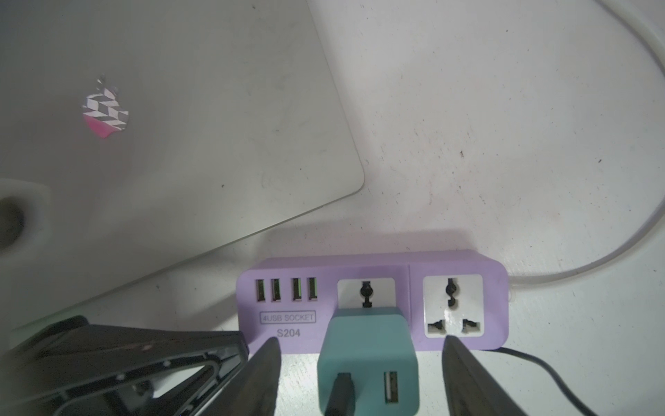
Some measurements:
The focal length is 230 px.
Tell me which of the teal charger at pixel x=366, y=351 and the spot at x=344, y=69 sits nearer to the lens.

teal charger at pixel x=366, y=351

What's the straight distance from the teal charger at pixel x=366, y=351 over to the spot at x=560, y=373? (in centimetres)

15.8

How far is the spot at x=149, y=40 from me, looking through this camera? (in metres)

0.155

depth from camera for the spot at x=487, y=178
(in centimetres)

15.6

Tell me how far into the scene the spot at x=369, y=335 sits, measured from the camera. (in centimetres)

10.3

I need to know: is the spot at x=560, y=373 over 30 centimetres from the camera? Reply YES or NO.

NO.

